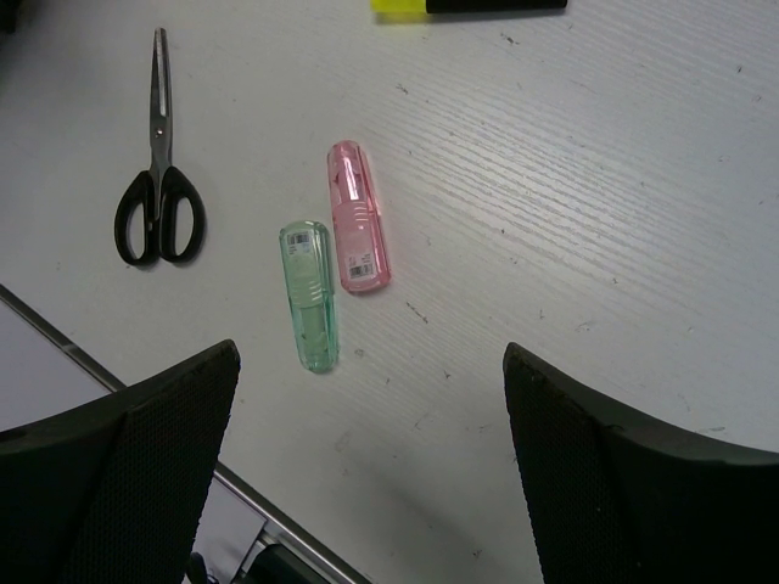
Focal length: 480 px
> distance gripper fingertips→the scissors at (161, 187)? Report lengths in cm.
22.2
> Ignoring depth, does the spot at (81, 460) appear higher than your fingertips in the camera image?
no
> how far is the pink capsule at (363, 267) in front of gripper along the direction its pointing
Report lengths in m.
0.094
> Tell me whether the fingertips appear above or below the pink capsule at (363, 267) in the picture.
below
